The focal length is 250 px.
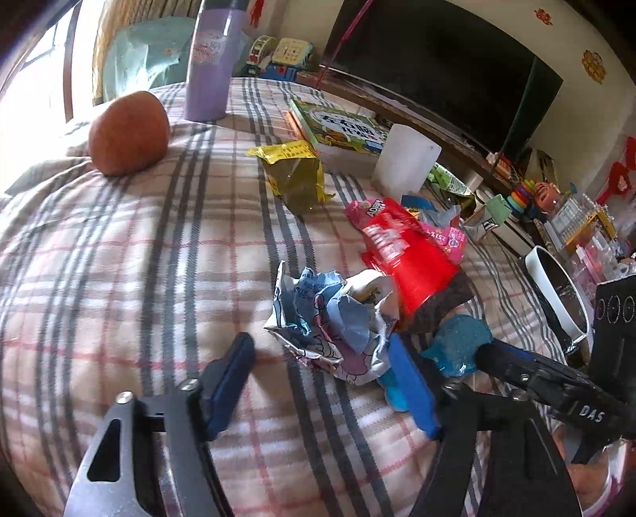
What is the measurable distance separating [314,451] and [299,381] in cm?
4.3

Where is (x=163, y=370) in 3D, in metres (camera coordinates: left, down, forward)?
(0.089, 0.057, 0.110)

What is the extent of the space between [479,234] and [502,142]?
3.446ft

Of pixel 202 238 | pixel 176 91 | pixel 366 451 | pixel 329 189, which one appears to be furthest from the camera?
pixel 176 91

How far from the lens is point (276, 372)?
13.1 centimetres

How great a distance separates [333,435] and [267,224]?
160mm

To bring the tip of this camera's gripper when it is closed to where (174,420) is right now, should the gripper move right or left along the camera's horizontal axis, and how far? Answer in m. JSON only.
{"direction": "left", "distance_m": 0.041}

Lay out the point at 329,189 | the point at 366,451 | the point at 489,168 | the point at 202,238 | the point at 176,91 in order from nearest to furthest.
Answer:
the point at 366,451 → the point at 202,238 → the point at 329,189 → the point at 176,91 → the point at 489,168

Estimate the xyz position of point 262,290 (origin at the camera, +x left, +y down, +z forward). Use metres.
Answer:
(0.039, 0.014, 0.160)

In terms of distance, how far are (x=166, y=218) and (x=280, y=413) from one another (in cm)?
16.6

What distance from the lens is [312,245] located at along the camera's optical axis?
19.7cm

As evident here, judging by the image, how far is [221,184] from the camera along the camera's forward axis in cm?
21.2

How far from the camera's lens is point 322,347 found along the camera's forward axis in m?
0.135

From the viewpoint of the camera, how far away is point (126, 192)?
172 millimetres

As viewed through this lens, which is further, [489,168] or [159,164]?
[489,168]

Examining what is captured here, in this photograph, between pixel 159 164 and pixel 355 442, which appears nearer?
pixel 355 442

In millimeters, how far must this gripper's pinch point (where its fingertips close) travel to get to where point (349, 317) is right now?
19

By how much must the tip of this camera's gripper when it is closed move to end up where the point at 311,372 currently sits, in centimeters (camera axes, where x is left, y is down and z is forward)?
(0.6, 2.6, 0.6)

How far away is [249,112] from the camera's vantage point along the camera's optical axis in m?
0.330

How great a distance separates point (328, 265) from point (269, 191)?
9.4 centimetres

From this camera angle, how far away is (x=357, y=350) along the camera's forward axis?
13.8cm

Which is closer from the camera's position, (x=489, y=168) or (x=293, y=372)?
(x=293, y=372)

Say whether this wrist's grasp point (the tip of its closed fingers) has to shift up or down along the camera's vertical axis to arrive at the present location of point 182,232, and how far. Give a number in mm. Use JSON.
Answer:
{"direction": "up", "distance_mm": 62}

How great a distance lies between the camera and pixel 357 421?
0.409ft

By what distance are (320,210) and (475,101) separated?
121.0 centimetres

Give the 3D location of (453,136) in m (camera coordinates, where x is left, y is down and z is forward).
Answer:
(-0.649, -0.653, 0.969)

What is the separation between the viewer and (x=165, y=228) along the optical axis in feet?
0.539
